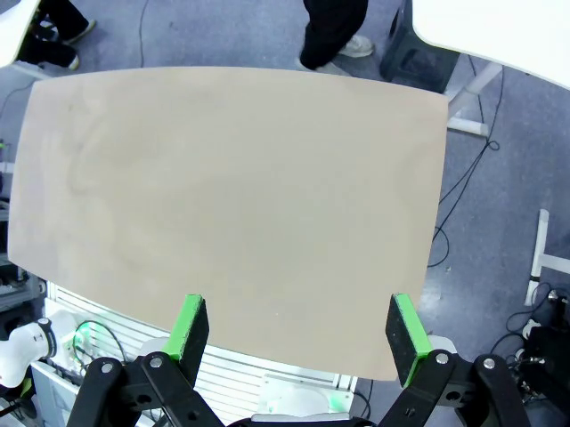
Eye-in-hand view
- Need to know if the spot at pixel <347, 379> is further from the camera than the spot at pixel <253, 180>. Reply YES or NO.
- YES
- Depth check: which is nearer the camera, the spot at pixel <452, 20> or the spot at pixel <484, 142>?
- The spot at pixel <452, 20> is nearer.
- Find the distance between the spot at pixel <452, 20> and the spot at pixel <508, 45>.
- About 0.148 m, straight-line.
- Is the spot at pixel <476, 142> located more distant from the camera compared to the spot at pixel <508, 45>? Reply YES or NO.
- YES
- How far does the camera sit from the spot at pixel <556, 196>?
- 1.302 m or so.
